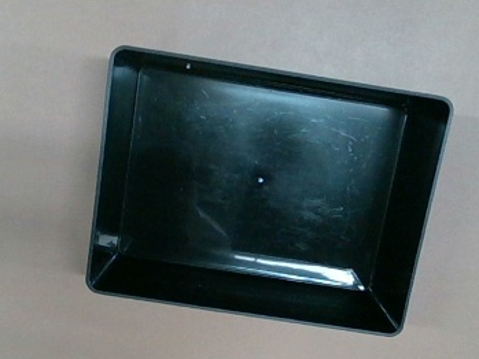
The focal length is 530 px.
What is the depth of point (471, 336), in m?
0.634
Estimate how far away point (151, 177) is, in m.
0.603
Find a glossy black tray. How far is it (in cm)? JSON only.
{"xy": [262, 191], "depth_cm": 60.5}
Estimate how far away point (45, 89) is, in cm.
59.1
